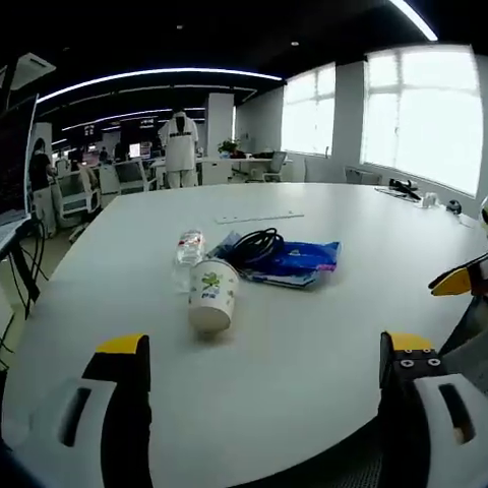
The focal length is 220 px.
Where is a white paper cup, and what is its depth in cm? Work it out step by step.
Location: (214, 279)
Edge pixels: (189, 294), (234, 298)
Size in pixels = sqrt((234 - 189)^2 + (298 - 294)^2) = 45 px
Physical size: about 5.5 cm
Depth = focal length * physical size / size in pixels = 220 * 5.5 / 45 = 26.9 cm
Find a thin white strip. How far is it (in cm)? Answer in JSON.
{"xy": [164, 70], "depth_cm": 281.1}
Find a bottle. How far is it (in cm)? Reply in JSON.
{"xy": [189, 254], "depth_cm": 33.5}
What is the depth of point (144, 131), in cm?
258.9
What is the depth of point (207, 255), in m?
0.403
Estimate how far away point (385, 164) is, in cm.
241.2
